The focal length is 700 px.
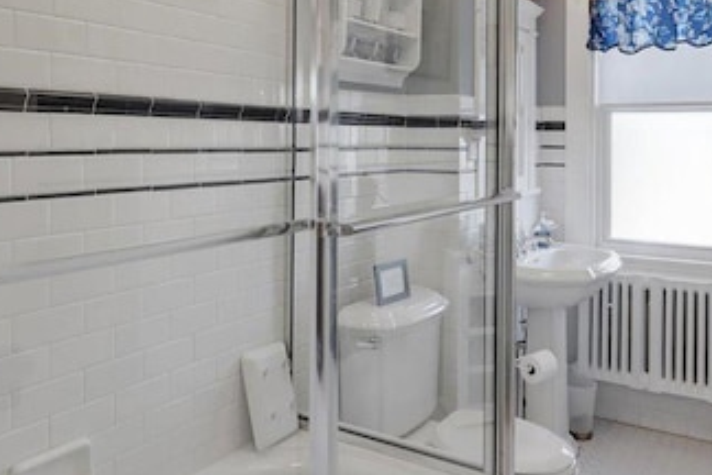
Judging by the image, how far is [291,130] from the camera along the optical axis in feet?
6.60

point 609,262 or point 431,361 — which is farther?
point 609,262

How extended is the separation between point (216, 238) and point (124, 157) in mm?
503

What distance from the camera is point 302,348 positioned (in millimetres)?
2042

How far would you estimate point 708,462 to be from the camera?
9.84ft

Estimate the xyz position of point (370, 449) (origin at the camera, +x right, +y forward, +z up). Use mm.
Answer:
(39, 1617, -472)

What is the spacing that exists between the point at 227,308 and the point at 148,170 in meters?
0.48

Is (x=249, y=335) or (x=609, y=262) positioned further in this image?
(x=609, y=262)

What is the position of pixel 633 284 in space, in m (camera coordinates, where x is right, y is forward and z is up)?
(1.35, 3.27, -0.23)

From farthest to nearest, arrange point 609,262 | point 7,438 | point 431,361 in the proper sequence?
point 609,262
point 431,361
point 7,438

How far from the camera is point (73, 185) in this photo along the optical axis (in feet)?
5.23

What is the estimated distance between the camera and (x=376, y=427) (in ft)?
5.49

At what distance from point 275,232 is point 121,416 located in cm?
71

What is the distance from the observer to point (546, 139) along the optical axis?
139 inches

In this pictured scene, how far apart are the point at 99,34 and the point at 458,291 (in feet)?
3.59

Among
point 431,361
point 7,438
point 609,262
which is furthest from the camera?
point 609,262

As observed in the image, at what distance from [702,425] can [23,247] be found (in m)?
3.01

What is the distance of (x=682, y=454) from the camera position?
3097 millimetres

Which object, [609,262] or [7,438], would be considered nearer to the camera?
[7,438]

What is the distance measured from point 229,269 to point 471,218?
0.70 m

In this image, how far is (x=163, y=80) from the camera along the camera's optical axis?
178 cm

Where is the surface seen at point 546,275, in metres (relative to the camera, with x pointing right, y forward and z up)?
(0.76, 2.73, -0.15)

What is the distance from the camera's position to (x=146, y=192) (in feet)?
5.82
